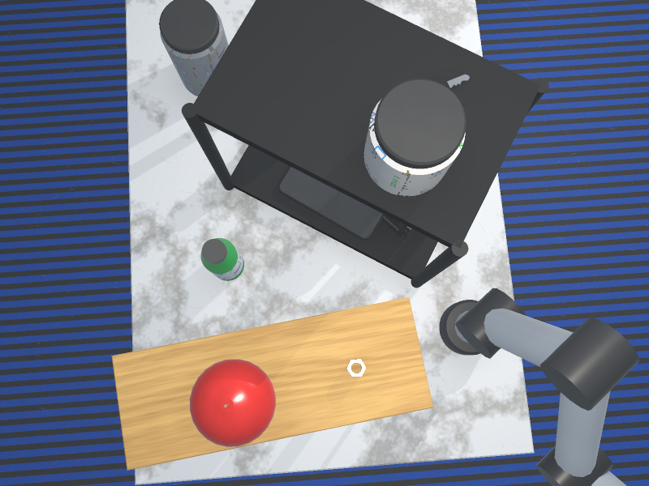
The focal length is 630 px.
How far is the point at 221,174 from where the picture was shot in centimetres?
83.7

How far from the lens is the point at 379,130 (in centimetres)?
53.3

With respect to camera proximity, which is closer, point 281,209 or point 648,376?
point 281,209

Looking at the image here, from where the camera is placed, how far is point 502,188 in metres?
1.692

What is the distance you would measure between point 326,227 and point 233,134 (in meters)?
0.282

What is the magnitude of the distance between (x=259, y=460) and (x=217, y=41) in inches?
22.11

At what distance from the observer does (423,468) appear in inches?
61.44

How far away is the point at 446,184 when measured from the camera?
628mm

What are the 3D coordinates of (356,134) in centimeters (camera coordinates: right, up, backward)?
(3.3, 11.1, -63.7)

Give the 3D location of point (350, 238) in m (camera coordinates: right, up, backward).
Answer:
(0.036, 0.006, -0.888)

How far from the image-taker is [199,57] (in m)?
0.813

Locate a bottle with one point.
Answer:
[222,259]

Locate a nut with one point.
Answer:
[362, 368]

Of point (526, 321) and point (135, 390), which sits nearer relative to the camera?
point (135, 390)

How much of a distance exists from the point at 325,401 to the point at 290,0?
416mm

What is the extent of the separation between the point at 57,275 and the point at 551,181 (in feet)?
4.401

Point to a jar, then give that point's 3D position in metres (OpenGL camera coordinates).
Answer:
(193,40), at (-0.167, 0.257, -0.796)

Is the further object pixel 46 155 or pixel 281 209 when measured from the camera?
pixel 46 155

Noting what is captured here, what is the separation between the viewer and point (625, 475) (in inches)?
61.46

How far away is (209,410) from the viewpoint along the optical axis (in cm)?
53.4
